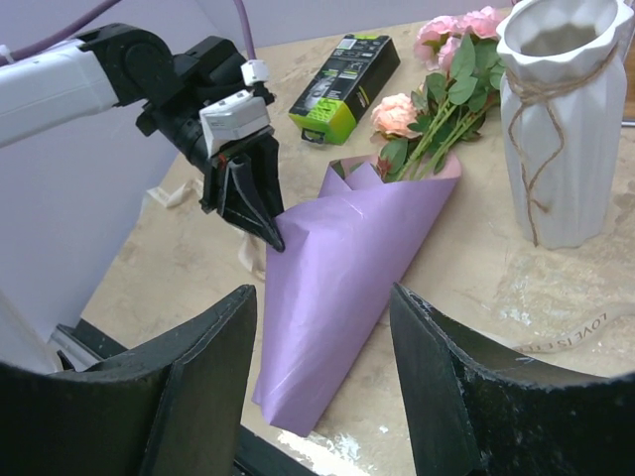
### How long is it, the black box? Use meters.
0.203 meters

